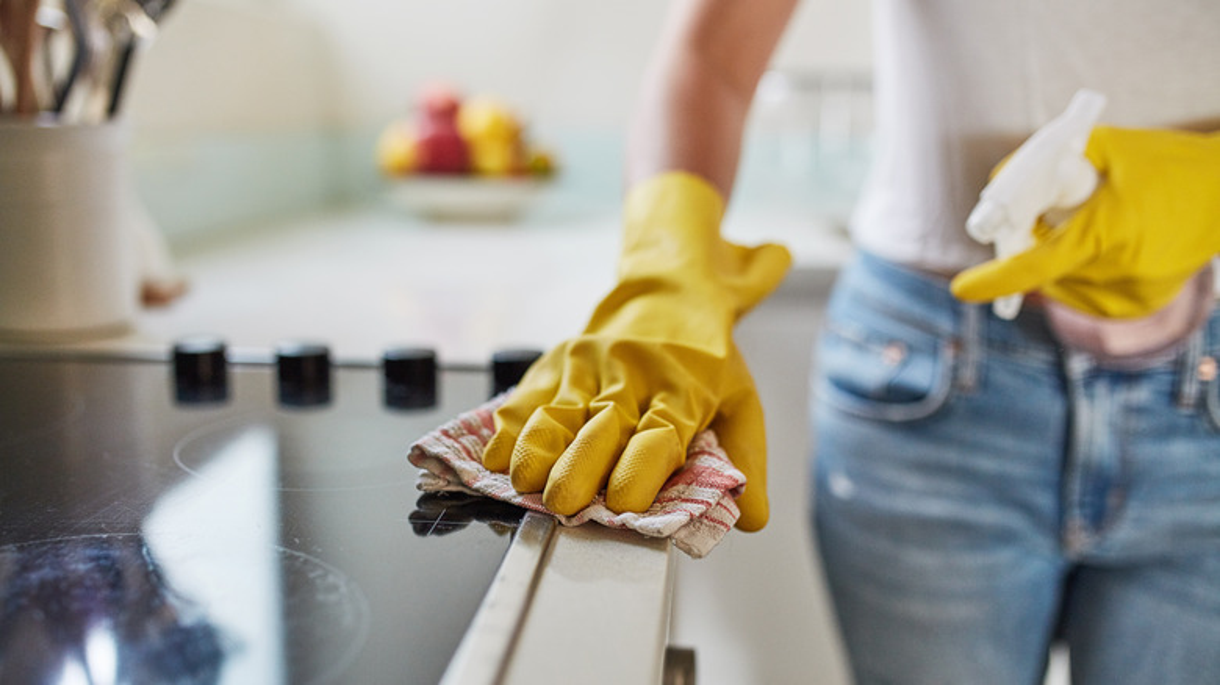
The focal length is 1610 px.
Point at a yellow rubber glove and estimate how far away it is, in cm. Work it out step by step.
Location: (646, 366)
Edge pixels: (568, 513), (721, 200)
Span in the image = sqrt((721 - 568)**2 + (513 - 200)**2) = 348 px
Actual span ~ 19.8 cm
Depth = focal length * actual span / span in the image = 1610 * 19.8 / 348 = 91.6 cm
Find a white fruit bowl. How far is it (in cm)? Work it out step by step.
Location: (465, 197)
Edge pixels: (387, 196), (537, 196)
Span in the image = 537 - 387 = 150 px
Actual span ~ 19.6 cm
Depth = focal length * actual span / span in the image = 1610 * 19.6 / 150 = 210.4 cm
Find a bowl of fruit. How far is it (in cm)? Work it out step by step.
Location: (462, 160)
Edge pixels: (377, 146), (554, 174)
Span in the image = sqrt((554 - 377)**2 + (174 - 146)**2) = 179 px
Actual span ~ 23.5 cm
Depth = focal length * actual span / span in the image = 1610 * 23.5 / 179 = 211.4 cm
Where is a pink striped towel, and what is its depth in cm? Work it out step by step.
Location: (668, 515)
Edge pixels: (409, 455), (740, 512)
Span in the image = sqrt((740 - 409)**2 + (512 - 455)**2) = 336 px
Actual span ~ 17.4 cm
Depth = focal length * actual span / span in the image = 1610 * 17.4 / 336 = 83.4 cm
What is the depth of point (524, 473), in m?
0.82
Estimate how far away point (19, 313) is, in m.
1.17
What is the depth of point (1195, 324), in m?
1.13
